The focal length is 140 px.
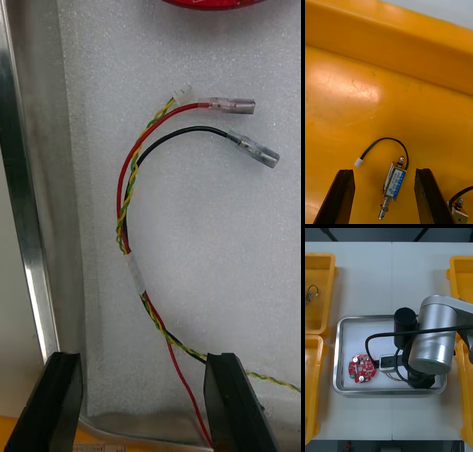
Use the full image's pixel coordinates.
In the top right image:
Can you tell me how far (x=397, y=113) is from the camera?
14.7 cm

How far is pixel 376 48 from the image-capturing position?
0.371ft

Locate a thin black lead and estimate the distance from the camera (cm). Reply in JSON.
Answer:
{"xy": [386, 138], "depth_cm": 14.4}

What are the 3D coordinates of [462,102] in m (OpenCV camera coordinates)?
(0.083, -0.006, 0.149)

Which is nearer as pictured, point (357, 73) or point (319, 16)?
point (319, 16)

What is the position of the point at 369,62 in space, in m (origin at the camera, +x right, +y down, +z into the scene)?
(-0.017, -0.049, 0.145)

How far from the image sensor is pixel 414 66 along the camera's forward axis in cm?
12.3

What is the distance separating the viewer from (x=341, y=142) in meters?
0.143

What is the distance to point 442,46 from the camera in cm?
8.6

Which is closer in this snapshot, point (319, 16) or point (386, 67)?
point (319, 16)

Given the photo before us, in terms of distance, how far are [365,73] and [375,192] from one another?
125mm

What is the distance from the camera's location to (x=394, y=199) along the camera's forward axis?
4.97 inches

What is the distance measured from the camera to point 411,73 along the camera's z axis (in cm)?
13.9

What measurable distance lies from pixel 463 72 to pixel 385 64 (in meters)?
0.070

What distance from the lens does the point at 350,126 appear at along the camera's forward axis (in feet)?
0.473

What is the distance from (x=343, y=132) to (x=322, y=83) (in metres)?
0.057

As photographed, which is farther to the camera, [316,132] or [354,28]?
[316,132]

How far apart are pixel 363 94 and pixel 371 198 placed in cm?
10.9
